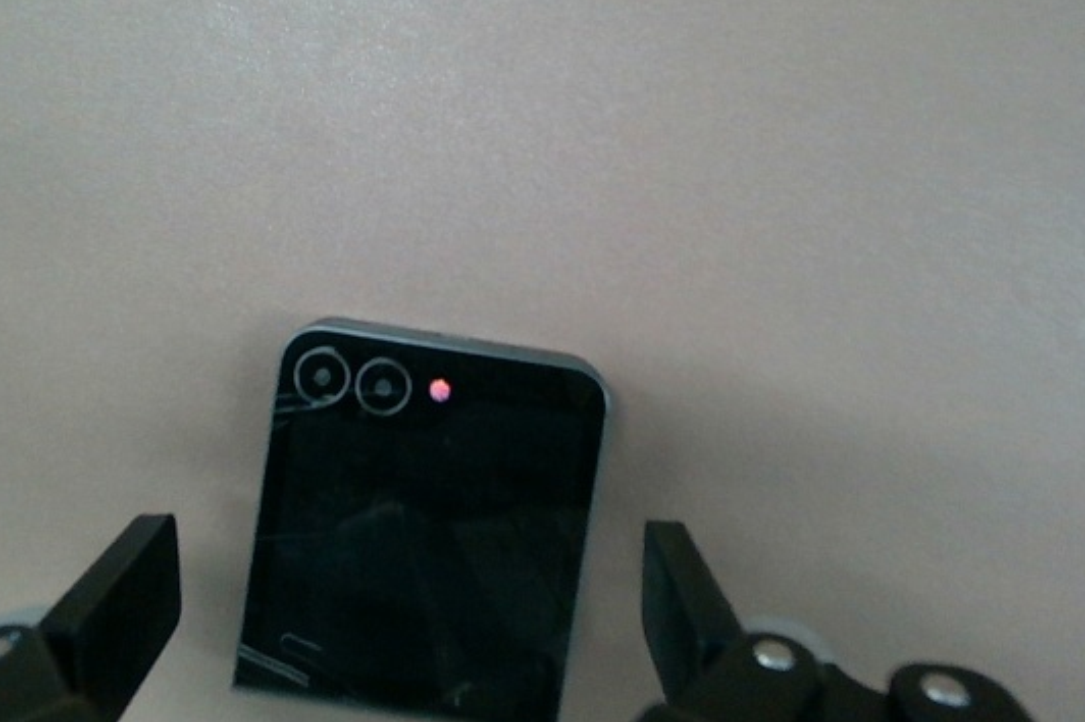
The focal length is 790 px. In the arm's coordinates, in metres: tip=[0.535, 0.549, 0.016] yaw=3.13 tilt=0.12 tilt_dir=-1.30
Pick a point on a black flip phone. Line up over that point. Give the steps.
Black flip phone: at (427, 492)
Going straight down, the gripper lands at: (420, 531)
Gap right in the picture ≈ 0.002 m
Gap up in the picture ≈ 0.008 m
Picture right, in the arm's axes = (cos(yaw), sin(yaw)) = (cos(3.13), sin(3.13)) = (-1.000, 0.012)
Picture up, in the arm's axes = (-sin(yaw), cos(yaw)) = (-0.012, -1.000)
Move = gap right × picture right + gap up × picture up = 0.002 × (-1.000, 0.012) + 0.008 × (-0.012, -1.000) = (-0.002, -0.008) m
New position = tip + move = (0.535, 0.549) + (-0.002, -0.008) = (0.533, 0.541) m
Length of the move = √((-0.002)² + (-0.008)²) = 0.008 m
Lined up to begin with (within 0.02 m)? 0.008 < 0.02, so yes
